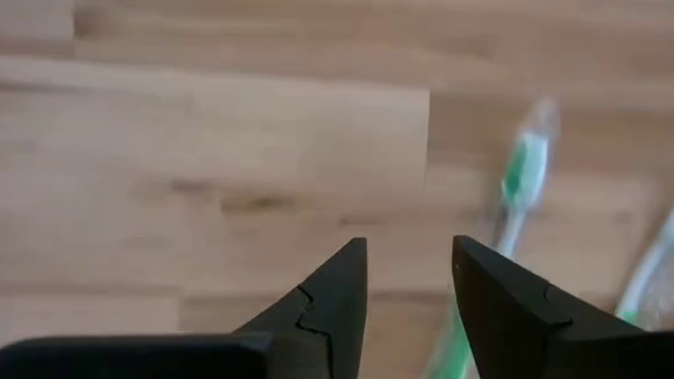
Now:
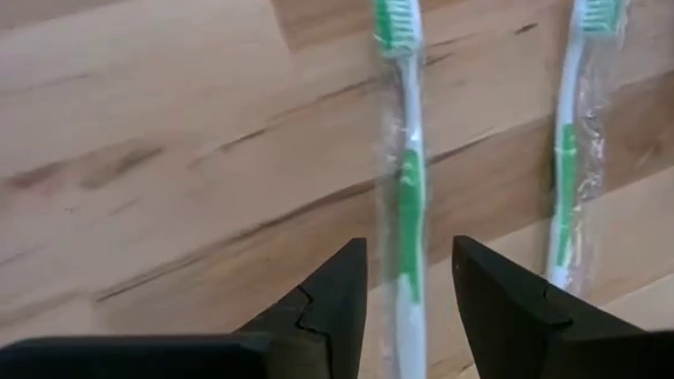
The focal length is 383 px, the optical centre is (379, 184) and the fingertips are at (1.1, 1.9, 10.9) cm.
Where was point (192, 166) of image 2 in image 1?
[312, 224]
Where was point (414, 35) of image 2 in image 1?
[533, 191]
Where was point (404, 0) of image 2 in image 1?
[536, 162]
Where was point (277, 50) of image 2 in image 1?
[416, 161]
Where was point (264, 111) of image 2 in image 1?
[387, 204]
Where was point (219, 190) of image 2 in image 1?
[324, 251]
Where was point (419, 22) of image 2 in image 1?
[540, 183]
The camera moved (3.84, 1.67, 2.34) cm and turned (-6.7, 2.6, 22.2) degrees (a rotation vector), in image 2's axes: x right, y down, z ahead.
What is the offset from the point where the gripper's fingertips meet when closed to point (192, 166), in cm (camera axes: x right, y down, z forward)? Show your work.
Same point in image 1: (312, 224)
Lens distortion: small
Corrected for the turn = (312, 224) rotated by (6.7, -2.6, -22.2) degrees = (307, 206)
Disparity in x = 307 − 192 = 115 px
Pixels from centre = 307 − 379 = -72 px
Depth = (focal length × move right − pixels from centre × move ahead) ÷ disparity = (383 × 3.84 − (-72) × 2.34) ÷ 115 = (1470.72 − (-168.48)) ÷ 115 = 1639.2 ÷ 115 = 14.3 cm
Right of the camera = (x − centre x) × depth ÷ focal length = (192 − 379) × 14.3 ÷ 383 = -7.0 cm
Down from the camera = (y − centre y) × depth ÷ focal length = (166 − 184) × 14.3 ÷ 383 = -0.7 cm
Offset = (right, down, depth) − fingertips = (-7.0, -0.7, 14.3) − (1.1, 1.9, 10.9) = (-8.1, -2.6, 3.4) cm
Between the fingers? no
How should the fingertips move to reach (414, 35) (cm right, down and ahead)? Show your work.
Same point in image 1: (533, 191)
Lens distortion: small
Corrected for the turn = (533, 191) rotated by (6.7, -2.6, -22.2) degrees = (498, 92)
Disparity in x = 498 − 414 = 84 px
Pixels from centre = 498 − 379 = 119 px
Depth = (focal length × move right − pixels from centre × move ahead) ÷ disparity = (383 × 3.84 − 119 × 2.34) ÷ 84 = (1470.72 − 278.46) ÷ 84 = 1192.26 ÷ 84 = 14.2 cm
Right of the camera = (x − centre x) × depth ÷ focal length = (414 − 379) × 14.2 ÷ 383 = 1.3 cm
Down from the camera = (y − centre y) × depth ÷ focal length = (35 − 184) × 14.2 ÷ 383 = -5.5 cm
Offset = (right, down, depth) − fingertips = (1.3, -5.5, 14.2) − (1.1, 1.9, 10.9) = (0.2, -7.4, 3.3) cm
Between the fingers? no
